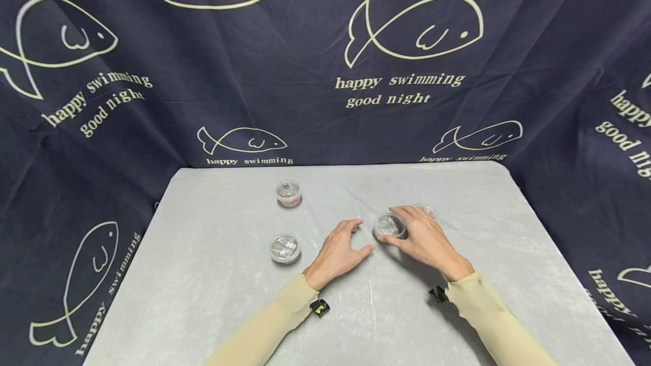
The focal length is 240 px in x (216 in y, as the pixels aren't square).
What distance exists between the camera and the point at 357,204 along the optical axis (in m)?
0.646

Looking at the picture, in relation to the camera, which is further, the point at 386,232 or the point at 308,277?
the point at 386,232

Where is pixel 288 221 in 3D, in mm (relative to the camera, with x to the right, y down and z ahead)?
(-83, 113, 620)

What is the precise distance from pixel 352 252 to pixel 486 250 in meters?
0.331

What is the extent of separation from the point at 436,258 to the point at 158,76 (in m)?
0.659

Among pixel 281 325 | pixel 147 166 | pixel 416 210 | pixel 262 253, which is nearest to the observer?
pixel 281 325

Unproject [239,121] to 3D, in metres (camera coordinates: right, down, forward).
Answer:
(-0.193, -0.164, 0.575)

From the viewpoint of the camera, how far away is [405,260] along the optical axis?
0.548 meters

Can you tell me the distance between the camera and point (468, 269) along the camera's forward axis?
404 mm

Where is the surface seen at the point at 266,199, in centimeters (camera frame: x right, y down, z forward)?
(-14.9, 5.3, 66.8)

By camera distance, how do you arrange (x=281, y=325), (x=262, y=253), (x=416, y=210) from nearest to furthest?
1. (x=281, y=325)
2. (x=416, y=210)
3. (x=262, y=253)

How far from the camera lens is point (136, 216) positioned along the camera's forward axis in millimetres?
584

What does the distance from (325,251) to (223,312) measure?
0.256 m

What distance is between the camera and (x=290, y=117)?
54.7cm

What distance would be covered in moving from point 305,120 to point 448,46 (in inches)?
12.32

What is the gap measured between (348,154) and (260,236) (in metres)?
0.342

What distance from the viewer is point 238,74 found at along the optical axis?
45.6 cm

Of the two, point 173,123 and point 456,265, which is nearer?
point 456,265

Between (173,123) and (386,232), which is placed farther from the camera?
(173,123)

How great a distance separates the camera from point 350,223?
52.1 centimetres

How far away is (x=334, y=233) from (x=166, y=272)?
1.321 ft

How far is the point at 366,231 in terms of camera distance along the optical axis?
0.591m

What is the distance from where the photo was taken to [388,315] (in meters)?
0.482
